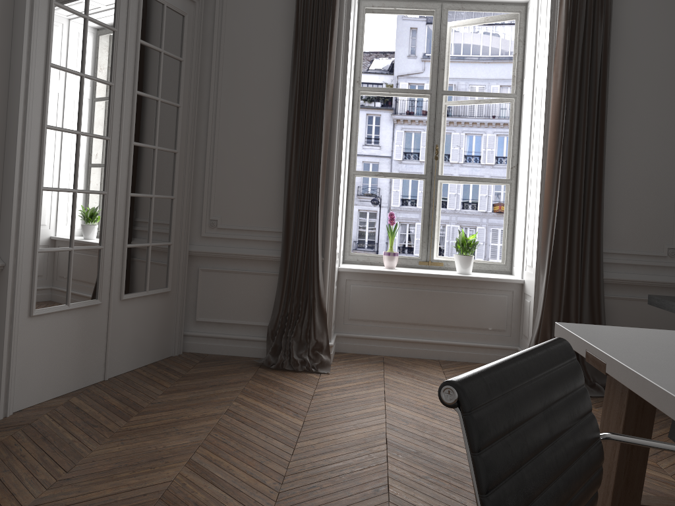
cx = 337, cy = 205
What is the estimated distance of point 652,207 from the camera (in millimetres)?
4253

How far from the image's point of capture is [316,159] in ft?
14.2

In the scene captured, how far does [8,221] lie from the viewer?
2927 mm

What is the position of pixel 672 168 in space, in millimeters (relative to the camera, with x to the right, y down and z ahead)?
(2439, -268, 4248)

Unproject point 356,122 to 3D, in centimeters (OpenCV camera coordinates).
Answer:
(16, -72, 507)

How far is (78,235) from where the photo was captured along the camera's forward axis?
11.1 ft

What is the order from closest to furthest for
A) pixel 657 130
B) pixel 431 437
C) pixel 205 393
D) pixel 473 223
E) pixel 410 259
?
pixel 431 437 → pixel 205 393 → pixel 657 130 → pixel 410 259 → pixel 473 223

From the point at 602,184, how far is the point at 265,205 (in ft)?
8.06

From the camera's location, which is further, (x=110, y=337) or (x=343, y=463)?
(x=110, y=337)

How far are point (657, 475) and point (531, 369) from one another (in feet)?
7.63

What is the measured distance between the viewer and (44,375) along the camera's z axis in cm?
320

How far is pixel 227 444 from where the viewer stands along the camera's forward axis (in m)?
2.79

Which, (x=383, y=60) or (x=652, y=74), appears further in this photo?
(x=383, y=60)

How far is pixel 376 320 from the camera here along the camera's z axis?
15.5 ft

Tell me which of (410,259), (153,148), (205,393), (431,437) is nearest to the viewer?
(431,437)

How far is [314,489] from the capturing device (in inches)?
94.3

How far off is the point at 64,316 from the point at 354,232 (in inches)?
194

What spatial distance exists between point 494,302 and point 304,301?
1.55 meters

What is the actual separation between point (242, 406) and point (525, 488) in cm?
271

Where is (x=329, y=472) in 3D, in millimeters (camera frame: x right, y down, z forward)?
(-33, 1171, 2553)

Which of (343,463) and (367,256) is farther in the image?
(367,256)

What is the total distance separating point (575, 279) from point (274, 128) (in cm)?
245

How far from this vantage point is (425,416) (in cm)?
335
